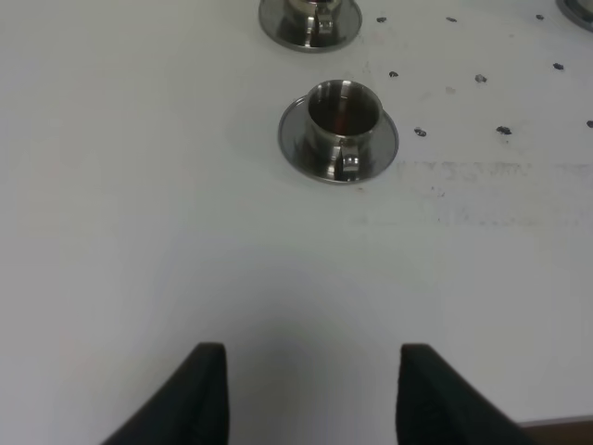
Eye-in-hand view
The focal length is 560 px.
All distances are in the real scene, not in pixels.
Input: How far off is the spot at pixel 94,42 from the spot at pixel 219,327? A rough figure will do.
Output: ~29 cm
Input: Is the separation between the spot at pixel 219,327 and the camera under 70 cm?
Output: yes
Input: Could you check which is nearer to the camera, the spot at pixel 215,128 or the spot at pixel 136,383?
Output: the spot at pixel 136,383
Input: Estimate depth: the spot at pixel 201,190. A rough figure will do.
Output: ~42 cm
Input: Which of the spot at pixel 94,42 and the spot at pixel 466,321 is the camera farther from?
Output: the spot at pixel 94,42
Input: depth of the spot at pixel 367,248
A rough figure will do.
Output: ~40 cm
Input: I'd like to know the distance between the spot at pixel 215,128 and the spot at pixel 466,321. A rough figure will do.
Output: ~24 cm
